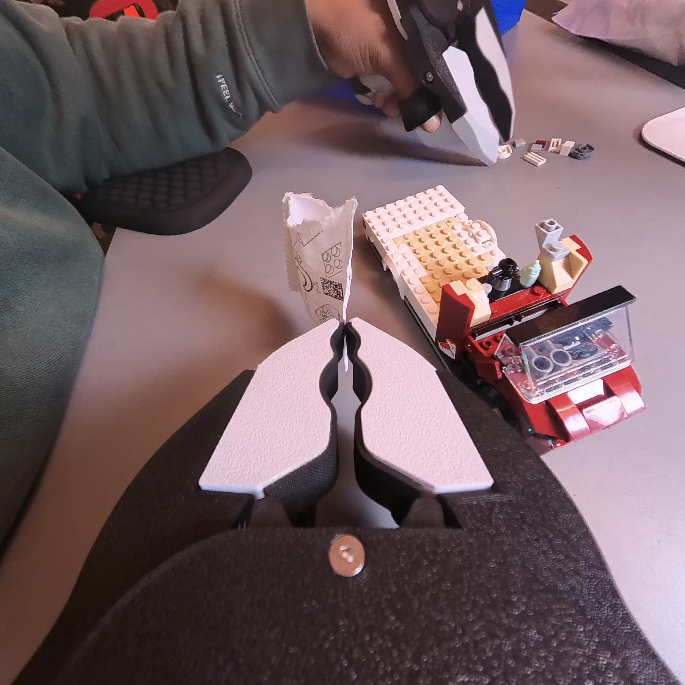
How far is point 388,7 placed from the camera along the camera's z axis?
0.714ft

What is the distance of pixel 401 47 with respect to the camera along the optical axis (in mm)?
225

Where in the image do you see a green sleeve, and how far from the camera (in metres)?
[140,75], 0.265 metres

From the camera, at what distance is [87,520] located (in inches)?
6.49

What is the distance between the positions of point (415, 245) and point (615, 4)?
15.12 inches

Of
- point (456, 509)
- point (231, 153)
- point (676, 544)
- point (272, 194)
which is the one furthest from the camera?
point (231, 153)

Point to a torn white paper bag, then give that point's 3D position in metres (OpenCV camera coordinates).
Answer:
(322, 253), at (-0.008, -0.036, 0.124)

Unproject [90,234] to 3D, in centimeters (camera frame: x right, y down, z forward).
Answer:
(-22.6, -9.7, 27.8)

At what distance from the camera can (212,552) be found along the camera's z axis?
0.050 metres

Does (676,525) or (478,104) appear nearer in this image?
(676,525)

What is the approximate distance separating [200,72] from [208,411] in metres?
0.312

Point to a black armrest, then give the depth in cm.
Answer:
(168, 190), 29.7 cm

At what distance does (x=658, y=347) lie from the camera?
0.160 metres

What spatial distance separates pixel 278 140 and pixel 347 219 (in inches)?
12.30

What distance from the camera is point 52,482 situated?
179 mm

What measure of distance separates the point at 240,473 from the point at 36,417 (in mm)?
196

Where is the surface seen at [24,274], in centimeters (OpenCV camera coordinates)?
(-20.6, -4.5, 20.2)

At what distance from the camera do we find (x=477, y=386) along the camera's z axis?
0.510ft

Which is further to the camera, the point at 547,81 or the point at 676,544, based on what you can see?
the point at 547,81

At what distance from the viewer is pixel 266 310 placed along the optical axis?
22.1 centimetres
